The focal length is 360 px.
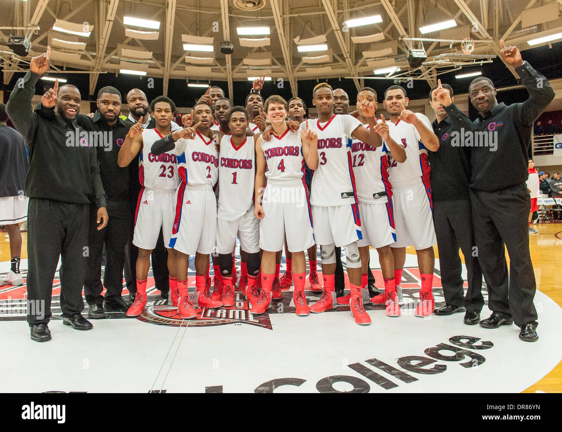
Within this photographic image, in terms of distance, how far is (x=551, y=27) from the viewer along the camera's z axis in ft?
44.0

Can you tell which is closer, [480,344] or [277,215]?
[480,344]

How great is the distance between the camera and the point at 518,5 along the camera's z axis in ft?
44.4

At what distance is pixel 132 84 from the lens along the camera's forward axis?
16125 millimetres

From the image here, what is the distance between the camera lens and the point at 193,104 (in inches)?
663

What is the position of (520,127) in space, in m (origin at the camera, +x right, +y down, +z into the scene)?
(1.92, -0.71, 2.91)

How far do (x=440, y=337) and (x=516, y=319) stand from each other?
0.61 metres

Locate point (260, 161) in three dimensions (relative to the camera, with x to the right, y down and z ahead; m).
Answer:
(-0.21, -0.56, 3.78)

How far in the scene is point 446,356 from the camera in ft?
8.02

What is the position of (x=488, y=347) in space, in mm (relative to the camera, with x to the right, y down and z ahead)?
(1480, 937, 2594)

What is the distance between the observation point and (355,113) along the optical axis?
4.23 m

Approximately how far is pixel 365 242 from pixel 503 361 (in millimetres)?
1693

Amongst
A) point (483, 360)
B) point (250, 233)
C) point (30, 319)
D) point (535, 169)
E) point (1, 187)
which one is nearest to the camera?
point (483, 360)

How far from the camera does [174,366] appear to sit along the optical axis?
233 centimetres

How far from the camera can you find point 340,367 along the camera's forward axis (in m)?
2.28

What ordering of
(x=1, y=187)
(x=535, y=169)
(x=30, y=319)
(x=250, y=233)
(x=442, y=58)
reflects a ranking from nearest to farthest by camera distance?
(x=30, y=319)
(x=250, y=233)
(x=1, y=187)
(x=535, y=169)
(x=442, y=58)

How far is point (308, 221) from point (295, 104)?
1.45 m

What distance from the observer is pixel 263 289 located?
144 inches

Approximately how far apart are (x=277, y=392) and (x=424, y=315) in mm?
1963

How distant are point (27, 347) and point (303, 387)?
2.11 meters

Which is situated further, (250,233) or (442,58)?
(442,58)

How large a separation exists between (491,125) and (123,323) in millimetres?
3648
